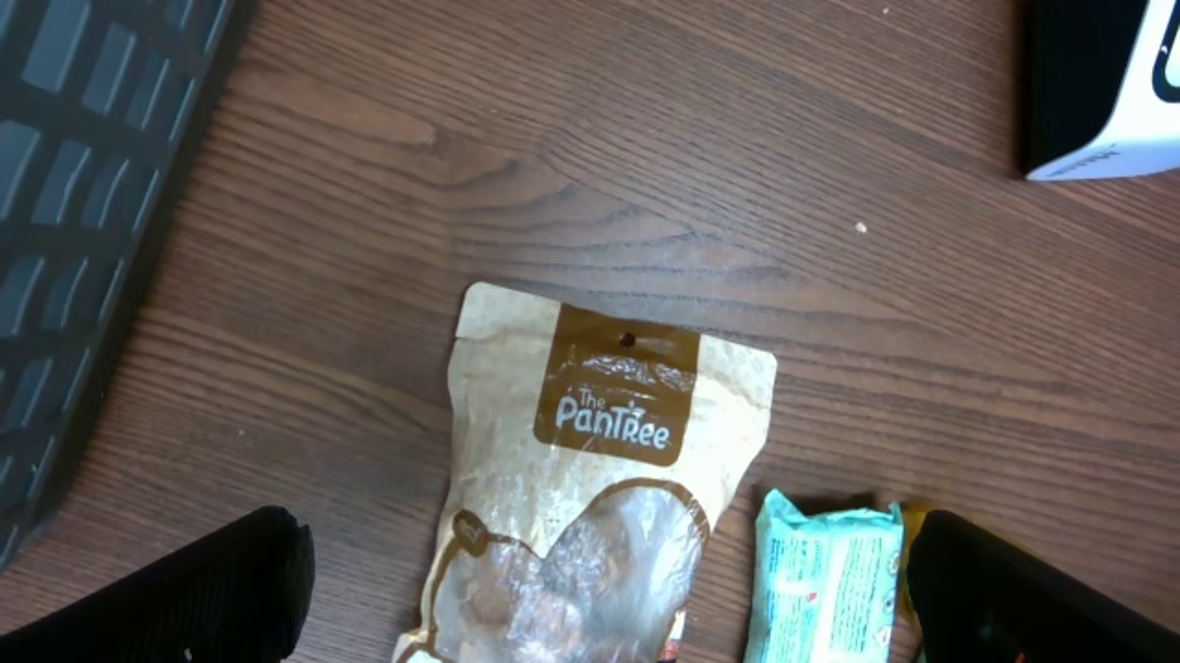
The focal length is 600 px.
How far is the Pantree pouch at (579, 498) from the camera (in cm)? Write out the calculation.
Physical span ~ 12.6 cm
Edges: (453, 475), (712, 524)
Span in pixels = sqrt((712 - 453)**2 + (524 - 475)**2) = 264 px
Distance from the camera = focal length * physical span / span in pixels = 600 * 12.6 / 264 = 28.6 cm
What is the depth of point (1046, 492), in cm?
33.6
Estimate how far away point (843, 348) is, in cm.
31.4
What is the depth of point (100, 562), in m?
0.27
